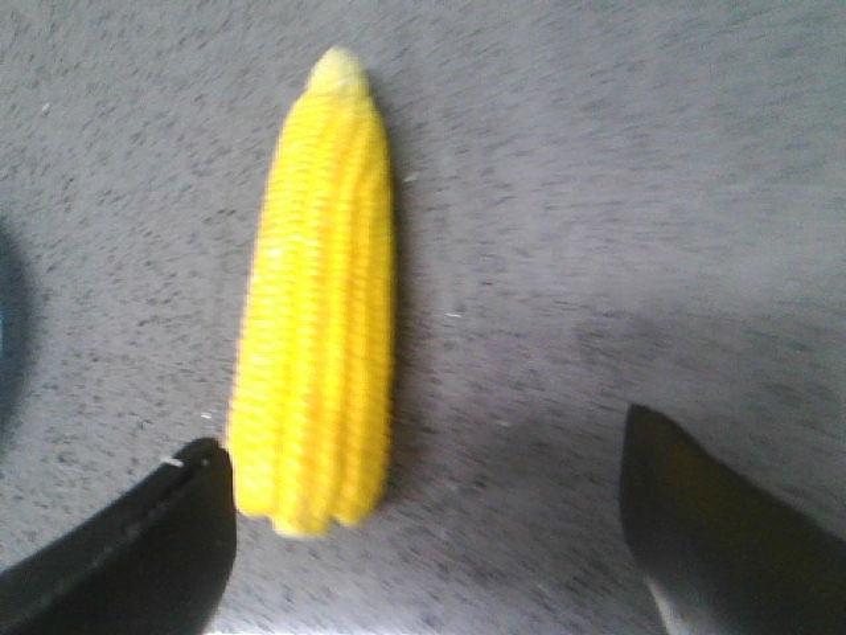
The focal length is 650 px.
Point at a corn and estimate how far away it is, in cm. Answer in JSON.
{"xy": [309, 409], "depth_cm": 19.8}
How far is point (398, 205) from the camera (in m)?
0.27
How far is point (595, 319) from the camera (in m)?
0.24
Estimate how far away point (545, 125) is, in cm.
27.6
